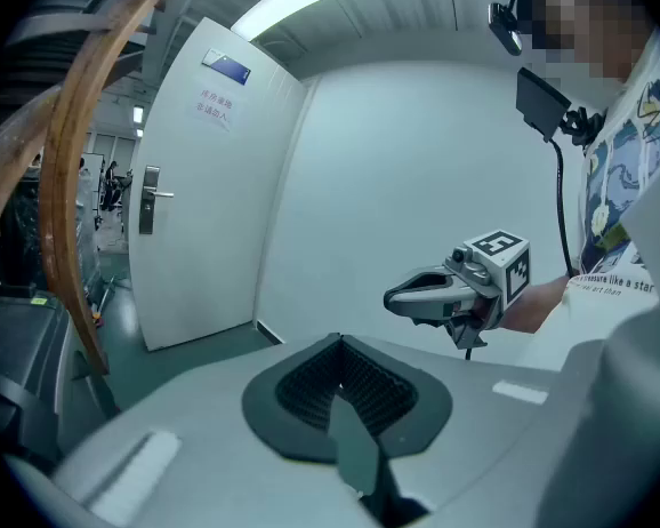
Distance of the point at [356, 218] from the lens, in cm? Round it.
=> 86 cm
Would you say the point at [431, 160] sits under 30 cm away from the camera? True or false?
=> False
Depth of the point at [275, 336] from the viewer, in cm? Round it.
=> 126 cm
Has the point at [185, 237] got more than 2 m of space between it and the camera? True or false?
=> False
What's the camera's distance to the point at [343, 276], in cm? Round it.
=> 94 cm
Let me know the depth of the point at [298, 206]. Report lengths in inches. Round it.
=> 41 in
